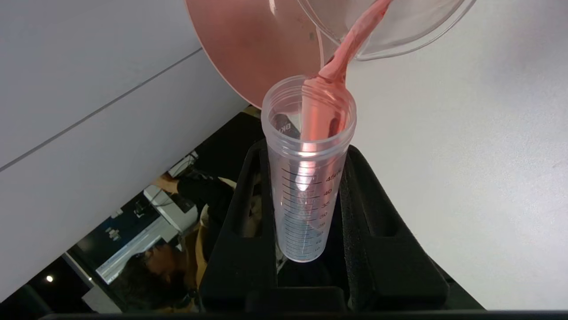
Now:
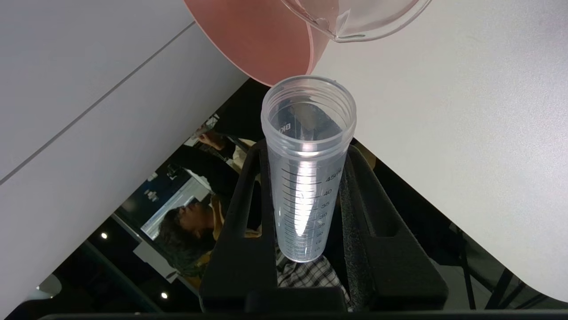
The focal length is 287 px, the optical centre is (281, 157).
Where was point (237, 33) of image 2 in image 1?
[241, 62]
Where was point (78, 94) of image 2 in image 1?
[65, 108]
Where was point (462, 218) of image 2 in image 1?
[446, 260]
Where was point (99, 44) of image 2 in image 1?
[98, 60]
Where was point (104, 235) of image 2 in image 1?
[49, 278]
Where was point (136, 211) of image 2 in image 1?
[92, 251]
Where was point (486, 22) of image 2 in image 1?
[476, 65]
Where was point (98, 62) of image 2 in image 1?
[93, 78]
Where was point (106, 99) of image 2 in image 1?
[93, 117]
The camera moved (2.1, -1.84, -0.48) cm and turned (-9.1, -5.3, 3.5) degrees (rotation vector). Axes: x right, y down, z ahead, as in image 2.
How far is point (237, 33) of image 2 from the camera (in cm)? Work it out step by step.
In image 1: (241, 62)
Lens distortion: small
With the camera's turn undone = (241, 62) rotated by (9.1, 5.3, -3.5) degrees = (259, 11)
Shift in x = 259 - 237 = 22 px
Pixels from centre = 259 - 281 = -22 px
Depth = (focal length * move right - pixels from centre * move ahead) / shift = (287 * 2.1 - (-22) * (-0.48)) / 22 = (602.7 - 10.56) / 22 = 592.14 / 22 = 26.9 cm
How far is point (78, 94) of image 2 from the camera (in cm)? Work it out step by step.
In image 1: (65, 108)
Lens distortion: small
With the camera's turn undone = (65, 108) rotated by (9.1, 5.3, -3.5) degrees = (94, 77)
Shift in y = 77 - 94 = -17 px
Pixels from centre = 77 - 157 = -80 px
Depth = (focal length * move down - pixels from centre * move ahead) / shift = (287 * (-1.84) - (-80) * (-0.48)) / (-17) = (-528.08 - 38.4) / (-17) = -566.48 / (-17) = 33.3 cm
